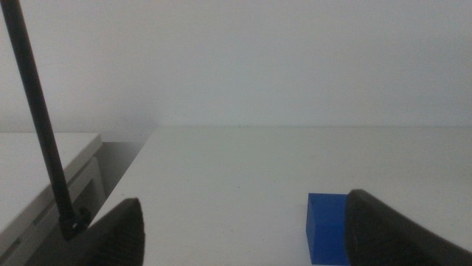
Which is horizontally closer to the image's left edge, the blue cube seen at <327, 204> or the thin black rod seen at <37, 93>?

The thin black rod

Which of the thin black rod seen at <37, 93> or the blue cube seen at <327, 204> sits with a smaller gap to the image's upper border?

The thin black rod

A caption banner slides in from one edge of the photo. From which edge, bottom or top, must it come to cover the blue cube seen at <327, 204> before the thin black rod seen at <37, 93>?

Bottom

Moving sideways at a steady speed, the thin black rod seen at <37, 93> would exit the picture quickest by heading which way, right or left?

Left

